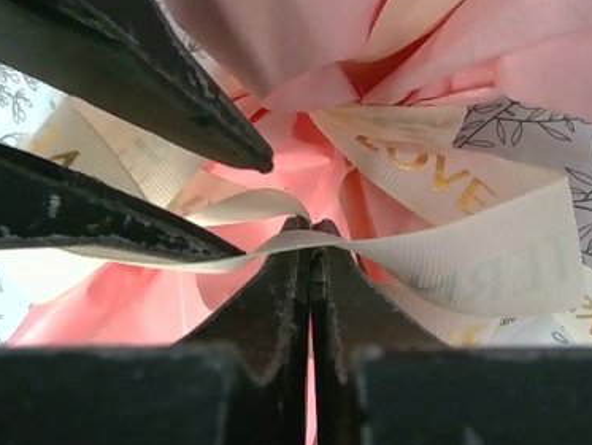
Which is farther away in this picture, the spot at pixel [556, 19] or the spot at pixel [86, 147]? the spot at pixel [86, 147]
Relative to the camera, is the spot at pixel [445, 75] nearer than the spot at pixel [510, 126]? yes
Judge whether the spot at pixel [405, 385] lies more than 0.02 m away from the camera. yes
If you measured straight from the spot at pixel [556, 19] to the spot at pixel [445, 75] with a ruler, what would you get? 0.029 m
For this image, determine the depth of the spot at pixel [215, 339]. 0.083 m
Is the separation between the spot at pixel [284, 5] and the camera under 0.25 m? yes
